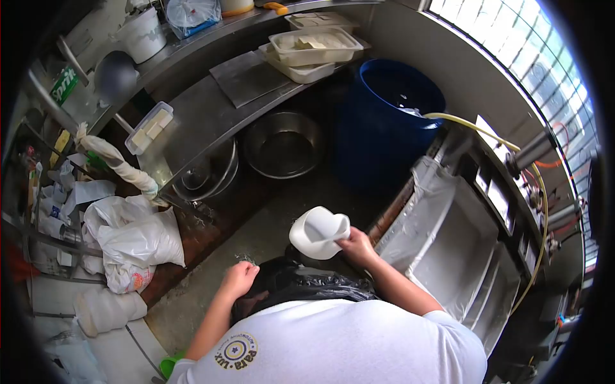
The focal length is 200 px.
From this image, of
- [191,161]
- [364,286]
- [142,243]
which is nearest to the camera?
[364,286]

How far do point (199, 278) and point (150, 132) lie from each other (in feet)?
3.775

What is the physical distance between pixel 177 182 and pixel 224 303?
92.7 cm

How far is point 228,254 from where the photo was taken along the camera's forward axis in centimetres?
139.0

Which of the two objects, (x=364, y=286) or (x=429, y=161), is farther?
(x=429, y=161)

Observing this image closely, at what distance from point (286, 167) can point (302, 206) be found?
36.7 cm

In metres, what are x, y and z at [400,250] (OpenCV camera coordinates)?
(0.350, 0.195, 0.628)

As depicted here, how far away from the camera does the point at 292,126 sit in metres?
1.435

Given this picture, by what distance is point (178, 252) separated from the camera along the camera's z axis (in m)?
1.175

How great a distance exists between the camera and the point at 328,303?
284 millimetres

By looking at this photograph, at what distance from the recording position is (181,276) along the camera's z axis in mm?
1322

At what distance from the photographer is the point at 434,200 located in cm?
69.2

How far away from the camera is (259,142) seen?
1477mm

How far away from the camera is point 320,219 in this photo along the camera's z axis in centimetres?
64.5

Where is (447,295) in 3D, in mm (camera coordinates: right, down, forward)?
(579, 400, 554)

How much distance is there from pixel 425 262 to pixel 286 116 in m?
1.276

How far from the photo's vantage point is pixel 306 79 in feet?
2.740

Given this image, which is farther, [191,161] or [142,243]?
[142,243]

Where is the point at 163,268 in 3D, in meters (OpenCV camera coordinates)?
(-1.087, 0.569, 1.171)

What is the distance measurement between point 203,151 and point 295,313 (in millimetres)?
771

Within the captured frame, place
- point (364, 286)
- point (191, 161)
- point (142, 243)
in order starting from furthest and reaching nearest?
point (142, 243) > point (191, 161) > point (364, 286)

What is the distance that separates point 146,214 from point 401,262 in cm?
155.1
